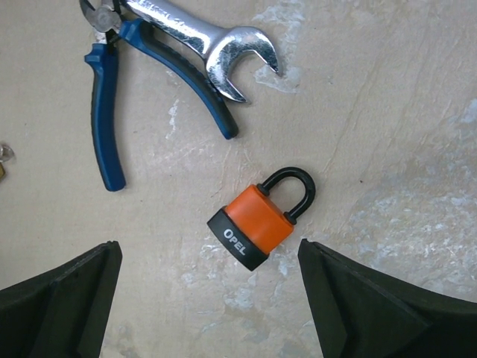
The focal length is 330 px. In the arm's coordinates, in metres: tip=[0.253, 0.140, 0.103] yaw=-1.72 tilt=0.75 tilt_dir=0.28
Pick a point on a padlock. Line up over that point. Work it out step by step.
Padlock: at (251, 227)
Where the gripper would land: (249, 209)
Offset right in the picture ≈ 0.002 m
Offset up in the picture ≈ -0.012 m
Picture right, in the arm's axes = (cos(yaw), sin(yaw)) = (cos(-1.72), sin(-1.72)) = (-0.149, -0.989)
Picture up, in the arm's axes = (-sin(yaw), cos(yaw)) = (0.989, -0.149)
Move = offset right × picture right + offset up × picture up = 0.002 × (-0.149, -0.989) + (-0.012) × (0.989, -0.149) = (-0.012, 0.000) m
Goal = tip + move = (0.253, 0.140) + (-0.012, 0.000) = (0.241, 0.140) m
Distance to move = √((-0.012)² + 0.000²) = 0.012 m
Lined up already (within 0.02 m)? 0.012 < 0.02, so yes
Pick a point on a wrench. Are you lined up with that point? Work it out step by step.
Wrench: at (220, 44)
Where the gripper would land: (249, 209)
Offset right in the picture ≈ -0.024 m
Offset up in the picture ≈ 0.108 m
Picture right, in the arm's axes = (cos(yaw), sin(yaw)) = (cos(-1.72), sin(-1.72)) = (-0.149, -0.989)
Picture up, in the arm's axes = (-sin(yaw), cos(yaw)) = (0.989, -0.149)
Move = offset right × picture right + offset up × picture up = -0.024 × (-0.149, -0.989) + 0.108 × (0.989, -0.149) = (0.110, 0.008) m
Goal = tip + move = (0.253, 0.140) + (0.110, 0.008) = (0.363, 0.148) m
Distance to move = √(0.110² + 0.008²) = 0.110 m
Lined up (within 0.02 m)? 0.110 ≥ 0.02, so no
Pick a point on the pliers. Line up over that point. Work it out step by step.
Pliers: at (133, 30)
Where the gripper would land: (249, 209)
Offset right in the picture ≈ -0.081 m
Offset up in the picture ≈ 0.118 m
Picture right, in the arm's axes = (cos(yaw), sin(yaw)) = (cos(-1.72), sin(-1.72)) = (-0.149, -0.989)
Picture up, in the arm's axes = (-sin(yaw), cos(yaw)) = (0.989, -0.149)
Move = offset right × picture right + offset up × picture up = -0.081 × (-0.149, -0.989) + 0.118 × (0.989, -0.149) = (0.129, 0.063) m
Goal = tip + move = (0.253, 0.140) + (0.129, 0.063) = (0.382, 0.203) m
Distance to move = √(0.129² + 0.063²) = 0.144 m
Lined up already (within 0.02 m)? 0.144 ≥ 0.02, so no
